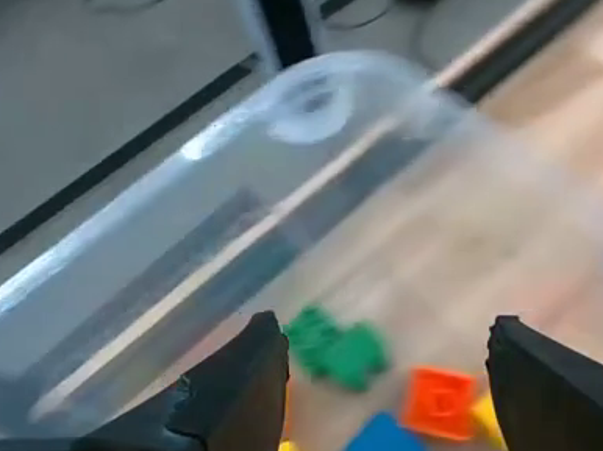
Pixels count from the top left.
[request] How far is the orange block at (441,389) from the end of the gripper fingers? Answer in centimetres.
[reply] 16.2 centimeters
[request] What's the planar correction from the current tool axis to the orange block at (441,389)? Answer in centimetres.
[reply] right 3.9 centimeters; down 10.0 centimeters
